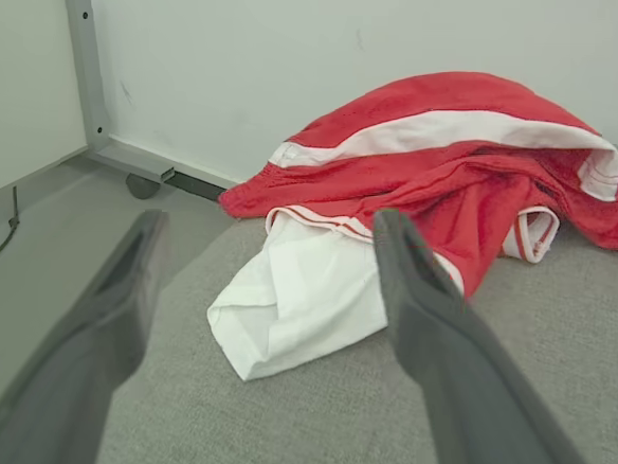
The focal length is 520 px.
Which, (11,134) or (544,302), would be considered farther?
(11,134)

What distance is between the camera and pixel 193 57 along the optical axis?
79.9 cm

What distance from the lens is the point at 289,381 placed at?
26.4cm

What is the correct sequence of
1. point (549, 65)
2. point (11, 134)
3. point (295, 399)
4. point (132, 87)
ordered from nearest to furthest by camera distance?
point (295, 399) → point (549, 65) → point (11, 134) → point (132, 87)

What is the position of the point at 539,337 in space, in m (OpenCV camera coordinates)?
(0.119, 0.054, 0.290)

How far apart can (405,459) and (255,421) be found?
2.66 inches

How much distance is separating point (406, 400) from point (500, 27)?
19.94 inches

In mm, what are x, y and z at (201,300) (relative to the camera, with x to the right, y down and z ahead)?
(-63, 39, 301)

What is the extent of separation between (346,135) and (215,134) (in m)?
0.52

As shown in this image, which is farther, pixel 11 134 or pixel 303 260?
pixel 11 134

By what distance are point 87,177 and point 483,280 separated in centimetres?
86.2

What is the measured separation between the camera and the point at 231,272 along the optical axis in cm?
31.6

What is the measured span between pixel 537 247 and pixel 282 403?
0.601 ft

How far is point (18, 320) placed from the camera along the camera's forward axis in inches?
26.46

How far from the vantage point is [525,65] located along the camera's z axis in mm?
621

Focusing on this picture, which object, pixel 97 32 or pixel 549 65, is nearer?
pixel 549 65

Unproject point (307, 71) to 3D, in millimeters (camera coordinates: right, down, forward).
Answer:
(-4, -231, 734)

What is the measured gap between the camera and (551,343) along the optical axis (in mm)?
287

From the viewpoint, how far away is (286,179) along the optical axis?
0.40 metres

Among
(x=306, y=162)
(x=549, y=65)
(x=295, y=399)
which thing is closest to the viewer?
(x=295, y=399)

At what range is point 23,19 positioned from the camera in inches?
27.32

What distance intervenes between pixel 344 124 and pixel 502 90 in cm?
11.2

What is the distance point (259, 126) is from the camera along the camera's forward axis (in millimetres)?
818
